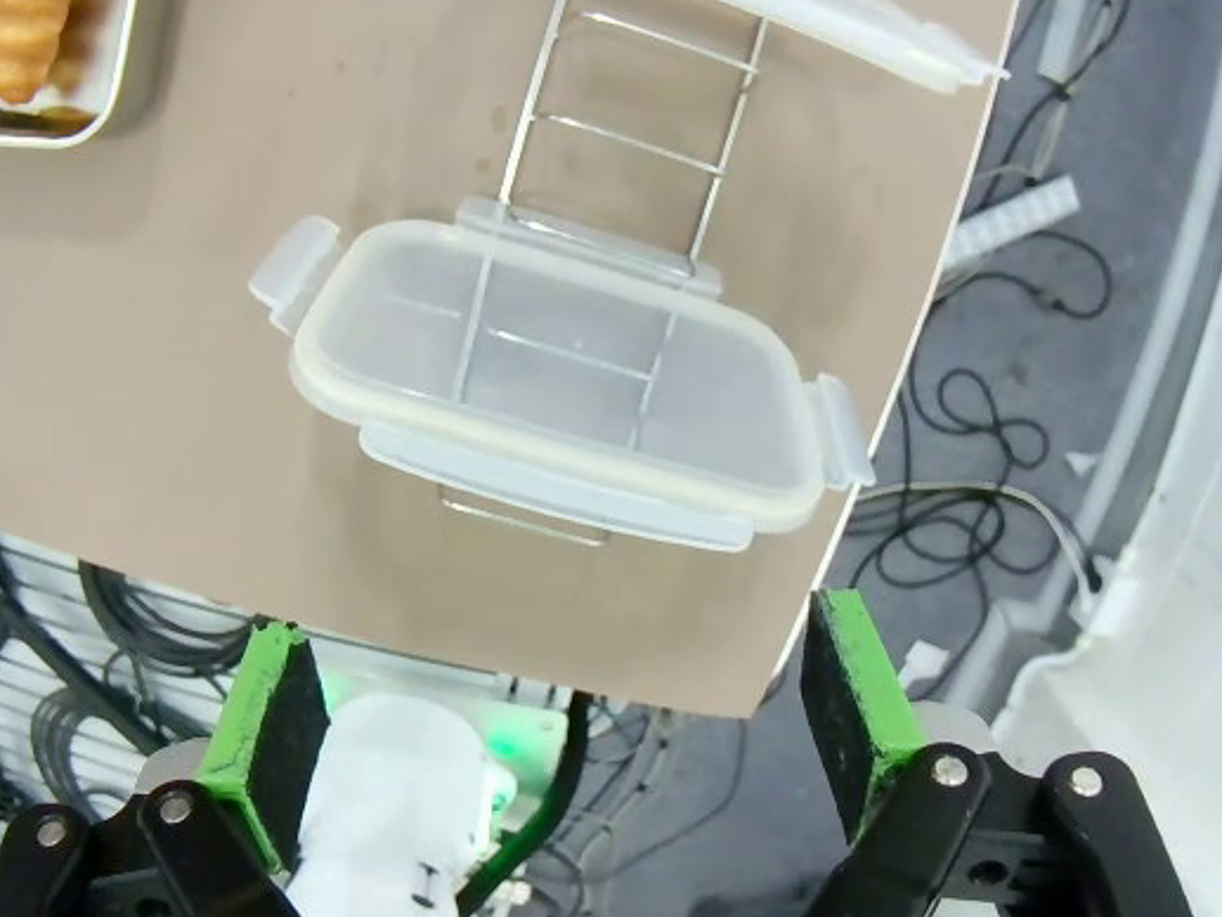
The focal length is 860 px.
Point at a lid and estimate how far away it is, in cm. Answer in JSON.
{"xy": [563, 386], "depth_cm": 28.4}
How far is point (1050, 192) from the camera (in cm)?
122.0
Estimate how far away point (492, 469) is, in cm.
25.1
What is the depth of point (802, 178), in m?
0.380
